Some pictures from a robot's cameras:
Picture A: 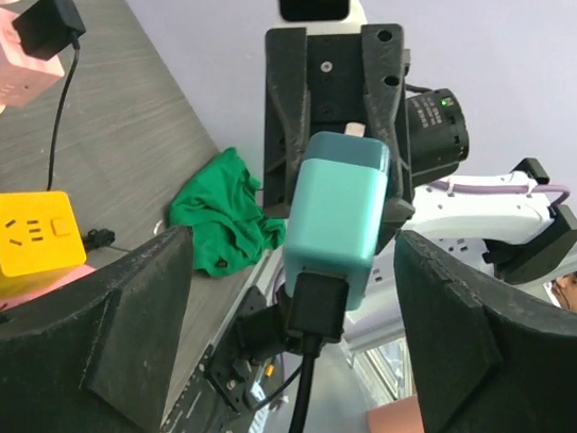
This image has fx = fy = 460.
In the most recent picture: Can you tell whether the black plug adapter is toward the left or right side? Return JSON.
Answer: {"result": "left"}
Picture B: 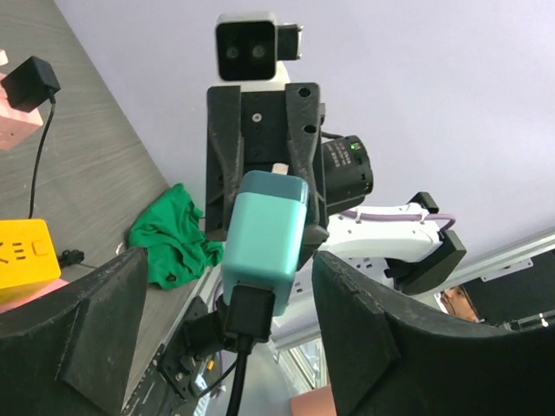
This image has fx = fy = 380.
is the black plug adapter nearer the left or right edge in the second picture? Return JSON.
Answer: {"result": "left"}
